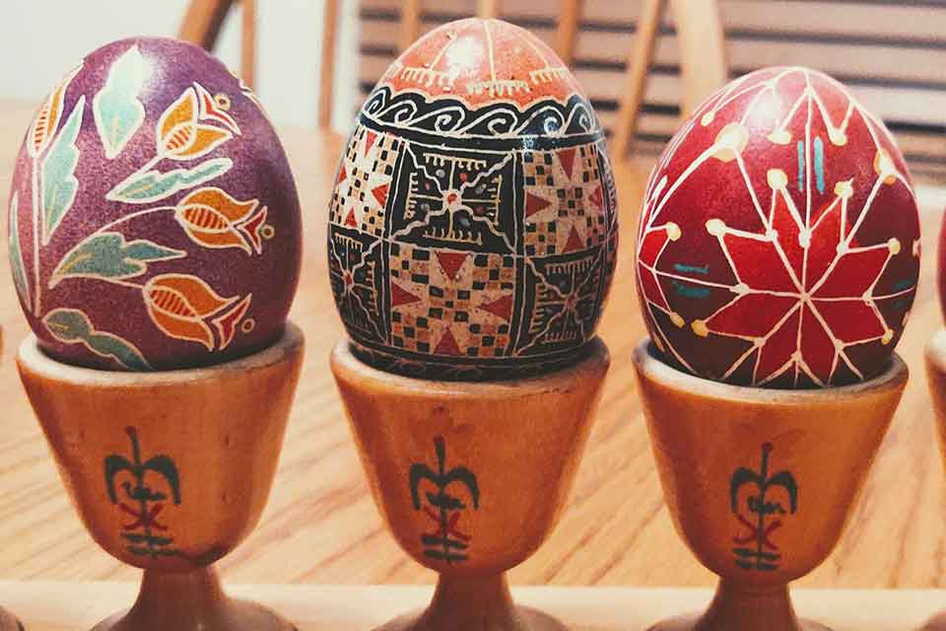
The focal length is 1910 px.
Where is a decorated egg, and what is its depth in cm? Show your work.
Position in the image: (473, 211)
Endpoints: (458, 377), (491, 22)
Span in pixels = √((491 - 458)² + (377 - 22)²) = 357 px
Real span ≈ 5.4 cm
Depth = focal length · real span / span in pixels = 1910 · 5.4 / 357 = 28.9 cm
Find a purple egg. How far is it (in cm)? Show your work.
Position in the image: (154, 212)
Endpoints: (142, 37), (163, 369)
Span in pixels = √((163 - 142)² + (369 - 37)²) = 333 px
Real span ≈ 5.0 cm
Depth = focal length · real span / span in pixels = 1910 · 5.0 / 333 = 28.7 cm
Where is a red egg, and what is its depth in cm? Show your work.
Position in the image: (777, 236)
Endpoints: (766, 384), (795, 67)
Span in pixels = √((795 - 766)² + (384 - 67)²) = 318 px
Real span ≈ 4.8 cm
Depth = focal length · real span / span in pixels = 1910 · 4.8 / 318 = 28.8 cm
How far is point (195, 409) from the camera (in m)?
0.287
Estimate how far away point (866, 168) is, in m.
0.286
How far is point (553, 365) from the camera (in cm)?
29.6
